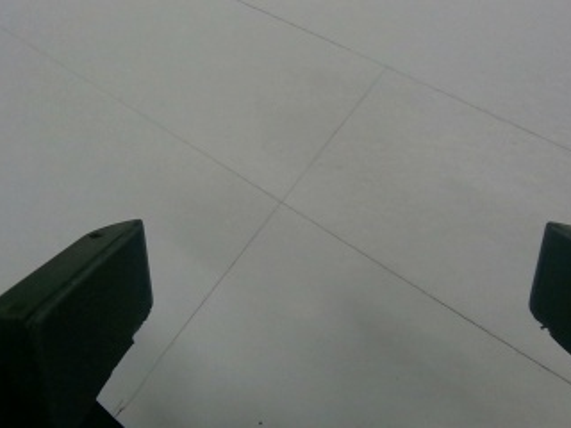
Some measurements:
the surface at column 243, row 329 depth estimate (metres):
0.161
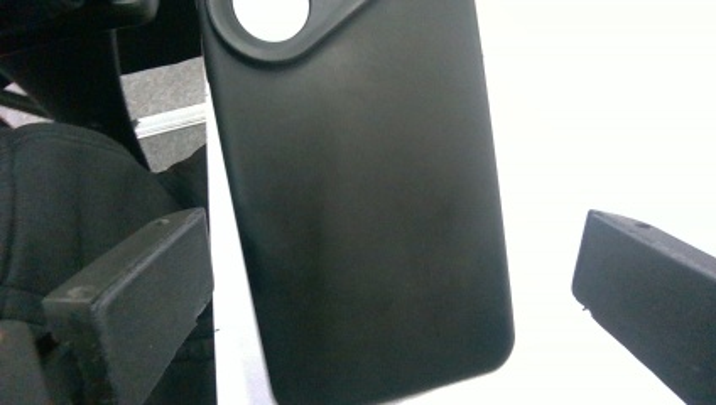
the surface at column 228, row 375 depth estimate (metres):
0.185
